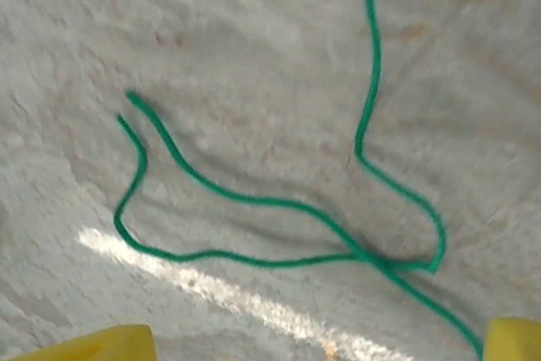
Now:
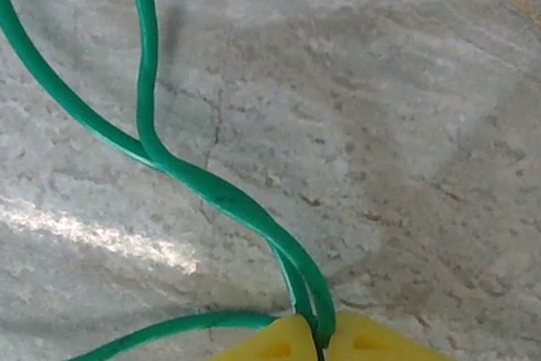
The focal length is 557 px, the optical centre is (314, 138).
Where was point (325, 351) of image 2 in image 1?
on the gripper
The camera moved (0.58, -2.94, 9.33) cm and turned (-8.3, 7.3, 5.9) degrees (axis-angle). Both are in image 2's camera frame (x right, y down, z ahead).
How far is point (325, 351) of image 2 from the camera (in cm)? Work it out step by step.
In image 1: it moves with the camera, so can't triangulate
Depth: about 8.0 cm
